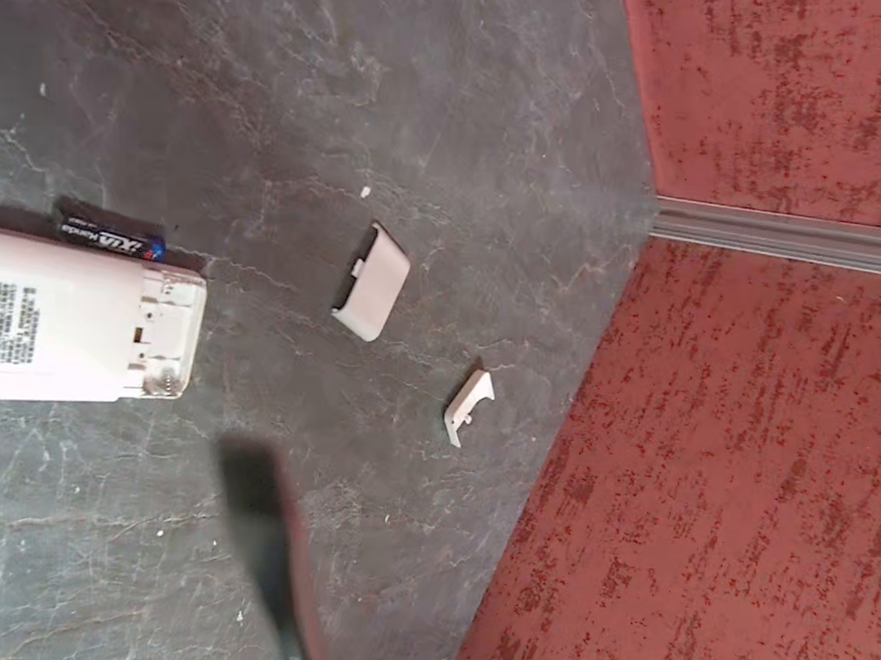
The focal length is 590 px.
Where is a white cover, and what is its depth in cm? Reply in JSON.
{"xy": [372, 283], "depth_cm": 34.7}
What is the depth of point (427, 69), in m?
0.336
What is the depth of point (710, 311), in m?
0.703
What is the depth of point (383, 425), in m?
0.416
